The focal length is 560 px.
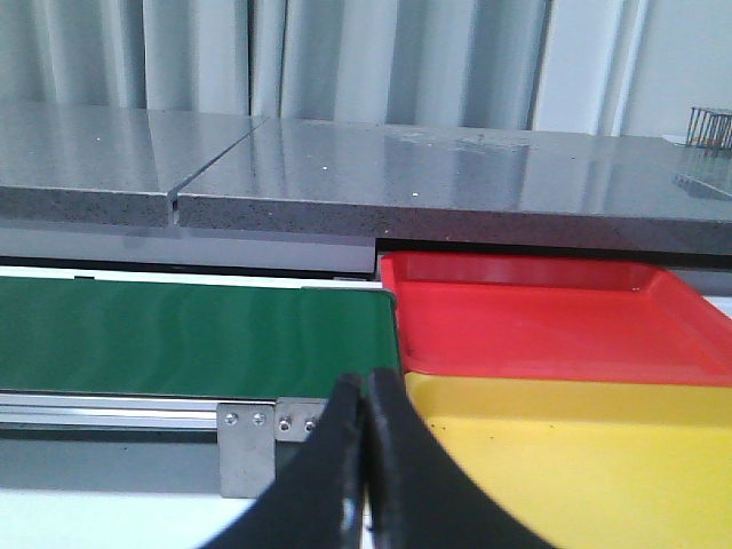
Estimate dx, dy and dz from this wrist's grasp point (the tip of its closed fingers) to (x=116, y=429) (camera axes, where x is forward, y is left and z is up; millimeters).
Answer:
(214, 146, -66)

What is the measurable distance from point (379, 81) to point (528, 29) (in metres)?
0.314

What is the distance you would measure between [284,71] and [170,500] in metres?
0.973

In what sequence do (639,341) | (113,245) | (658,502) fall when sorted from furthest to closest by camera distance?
(113,245) > (639,341) > (658,502)

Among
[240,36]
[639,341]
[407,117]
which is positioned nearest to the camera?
[639,341]

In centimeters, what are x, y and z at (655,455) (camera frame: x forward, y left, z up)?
(39.5, -20.4, -13.5)

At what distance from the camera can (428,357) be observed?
0.498 m

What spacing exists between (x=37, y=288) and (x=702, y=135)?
46.43 inches

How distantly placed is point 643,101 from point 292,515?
4.239 ft

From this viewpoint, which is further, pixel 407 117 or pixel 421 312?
pixel 407 117

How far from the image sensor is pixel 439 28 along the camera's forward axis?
1154 mm

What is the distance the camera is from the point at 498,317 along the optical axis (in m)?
0.577

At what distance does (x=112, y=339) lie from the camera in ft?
1.240

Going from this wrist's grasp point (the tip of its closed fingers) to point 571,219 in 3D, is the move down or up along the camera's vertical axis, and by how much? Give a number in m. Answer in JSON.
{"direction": "up", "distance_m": 0.077}

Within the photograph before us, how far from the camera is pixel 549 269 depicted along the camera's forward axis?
0.642 m

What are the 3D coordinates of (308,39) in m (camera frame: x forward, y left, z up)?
(1.150, 0.110, 0.450)

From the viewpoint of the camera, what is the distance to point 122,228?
629 mm

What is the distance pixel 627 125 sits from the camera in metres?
1.181

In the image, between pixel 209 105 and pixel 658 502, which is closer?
pixel 658 502

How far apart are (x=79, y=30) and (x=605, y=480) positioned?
1235 millimetres

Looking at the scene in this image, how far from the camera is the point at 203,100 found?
1.189 metres

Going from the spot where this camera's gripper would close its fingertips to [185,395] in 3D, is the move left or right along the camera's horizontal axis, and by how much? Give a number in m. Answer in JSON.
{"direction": "left", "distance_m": 0.105}

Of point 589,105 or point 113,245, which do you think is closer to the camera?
point 113,245

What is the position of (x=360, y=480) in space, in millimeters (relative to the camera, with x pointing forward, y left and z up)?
(79, 0, -31)

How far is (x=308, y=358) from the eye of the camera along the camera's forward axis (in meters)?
0.368

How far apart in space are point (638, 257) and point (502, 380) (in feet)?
1.067

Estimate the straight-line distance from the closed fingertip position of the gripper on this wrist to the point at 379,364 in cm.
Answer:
25.3
